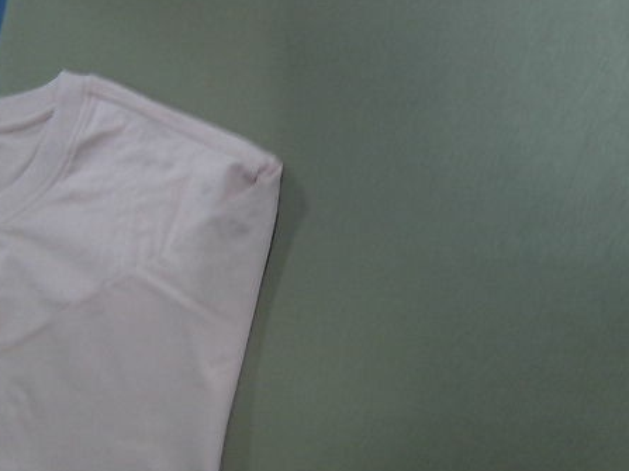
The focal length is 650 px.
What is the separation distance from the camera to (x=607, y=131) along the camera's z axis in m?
0.315

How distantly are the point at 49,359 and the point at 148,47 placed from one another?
191 millimetres

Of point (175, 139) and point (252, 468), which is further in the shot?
point (175, 139)

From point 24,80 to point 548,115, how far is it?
0.315 metres

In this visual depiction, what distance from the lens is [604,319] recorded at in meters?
0.292

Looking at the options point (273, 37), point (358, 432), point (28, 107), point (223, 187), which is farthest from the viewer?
point (28, 107)

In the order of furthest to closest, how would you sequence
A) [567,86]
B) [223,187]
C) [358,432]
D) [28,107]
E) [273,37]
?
1. [28,107]
2. [273,37]
3. [223,187]
4. [567,86]
5. [358,432]

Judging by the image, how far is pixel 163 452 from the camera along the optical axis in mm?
325

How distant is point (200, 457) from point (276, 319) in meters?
0.076

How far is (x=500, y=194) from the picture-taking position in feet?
1.050

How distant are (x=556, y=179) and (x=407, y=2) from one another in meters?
0.132

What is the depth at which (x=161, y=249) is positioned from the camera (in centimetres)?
35.8

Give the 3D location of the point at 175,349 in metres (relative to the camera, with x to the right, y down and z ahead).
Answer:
(-0.072, 0.059, 0.339)

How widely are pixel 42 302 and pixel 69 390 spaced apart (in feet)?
0.173

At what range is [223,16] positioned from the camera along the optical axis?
0.393m

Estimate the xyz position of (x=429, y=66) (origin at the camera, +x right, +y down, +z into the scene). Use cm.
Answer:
(6.2, -9.1, 34.9)

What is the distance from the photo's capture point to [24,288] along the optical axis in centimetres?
37.3

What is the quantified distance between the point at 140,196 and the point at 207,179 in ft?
0.136

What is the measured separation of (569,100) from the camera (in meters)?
0.324

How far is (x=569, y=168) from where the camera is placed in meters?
0.315

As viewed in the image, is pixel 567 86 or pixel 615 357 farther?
pixel 567 86

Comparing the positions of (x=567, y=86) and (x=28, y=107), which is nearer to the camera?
(x=567, y=86)

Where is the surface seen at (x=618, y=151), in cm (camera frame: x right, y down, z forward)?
(14.8, -4.1, 31.1)
